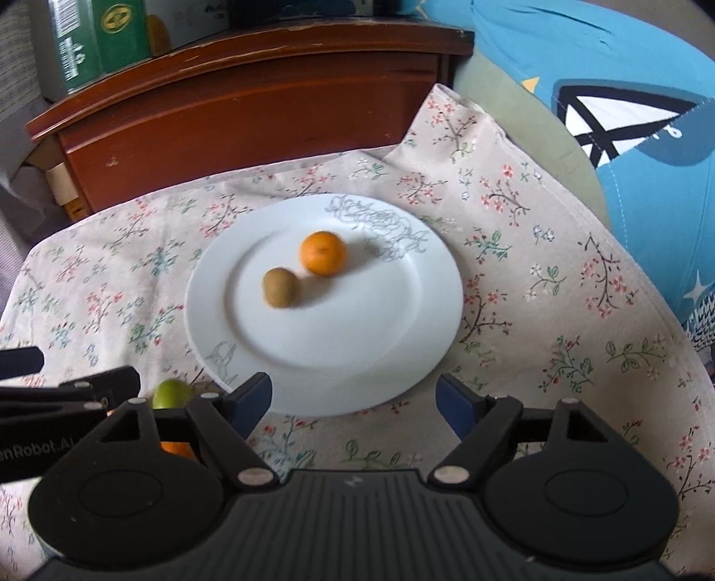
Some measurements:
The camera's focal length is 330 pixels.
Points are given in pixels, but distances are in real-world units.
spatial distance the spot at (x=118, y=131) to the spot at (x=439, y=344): 37.2 cm
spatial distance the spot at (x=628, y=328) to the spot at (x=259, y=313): 25.4 cm
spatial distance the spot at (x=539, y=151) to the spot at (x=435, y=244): 11.8 cm
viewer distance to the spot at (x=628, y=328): 15.6 cm
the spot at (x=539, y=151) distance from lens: 21.4 cm
